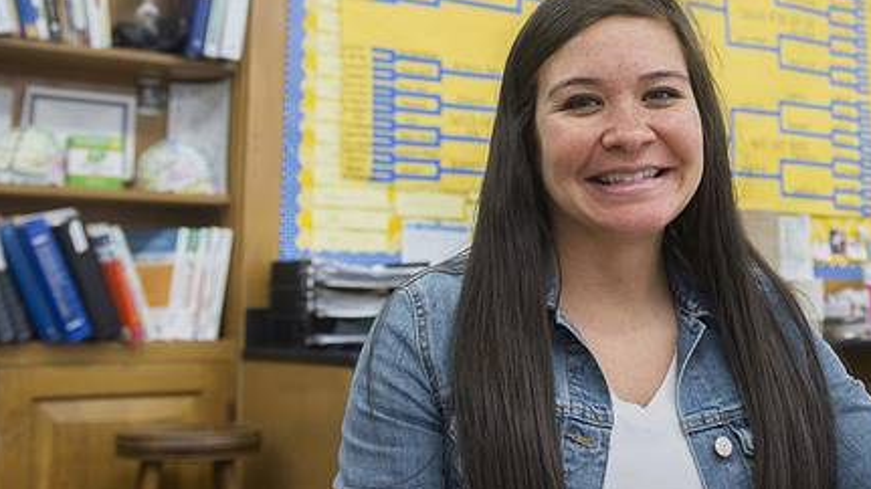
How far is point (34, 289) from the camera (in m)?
2.79
